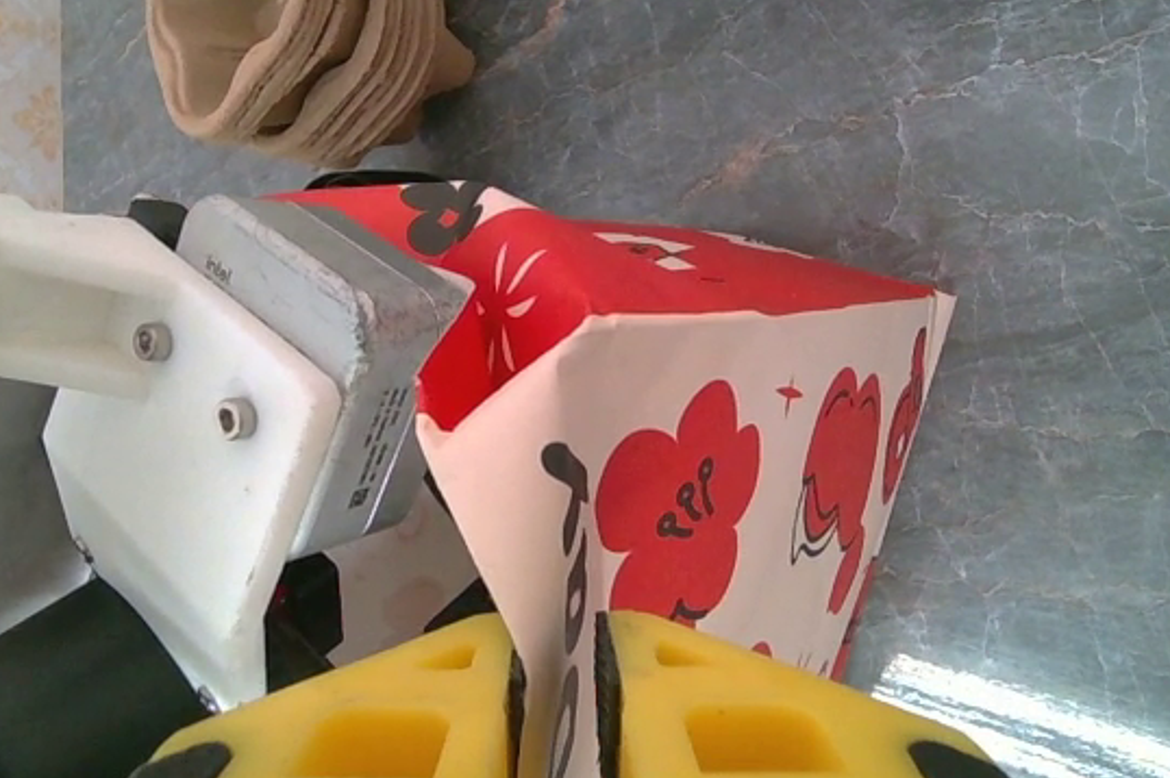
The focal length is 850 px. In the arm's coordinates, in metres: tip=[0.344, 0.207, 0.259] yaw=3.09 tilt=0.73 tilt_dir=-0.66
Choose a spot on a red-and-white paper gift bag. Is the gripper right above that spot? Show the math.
Red-and-white paper gift bag: at (668, 413)
Going straight down, the gripper lands at: (566, 649)
Error right in the picture ≈ -0.003 m
Error up in the picture ≈ 0.023 m
Picture right, in the arm's axes = (cos(yaw), sin(yaw)) = (cos(3.09), sin(3.09)) = (-0.999, 0.052)
Picture up, in the arm's axes = (-sin(yaw), cos(yaw)) = (-0.052, -0.999)
Move = error right · picture right + error up · picture up = -0.003 · (-0.999, 0.052) + 0.023 · (-0.052, -0.999) = (0.002, -0.023) m
New position = tip + move = (0.344, 0.207) + (0.002, -0.023) = (0.346, 0.184) m
Distance to move = √(0.002² + (-0.023)²) = 0.023 m
Lined up (within 0.02 m)? 0.023 ≥ 0.02, so no
